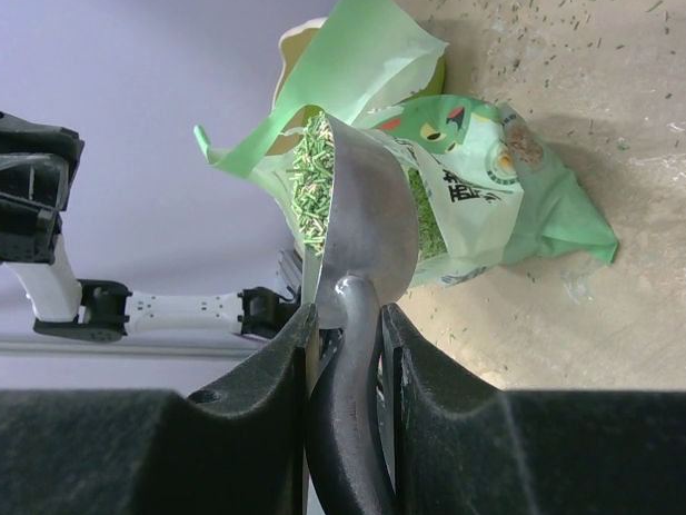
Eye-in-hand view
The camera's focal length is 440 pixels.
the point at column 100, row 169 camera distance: 92.1 cm.
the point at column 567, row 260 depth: 36.4 cm.
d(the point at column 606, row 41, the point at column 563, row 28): 5.5 cm.
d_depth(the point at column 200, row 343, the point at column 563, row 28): 74.6 cm.
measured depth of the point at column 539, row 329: 38.3 cm.
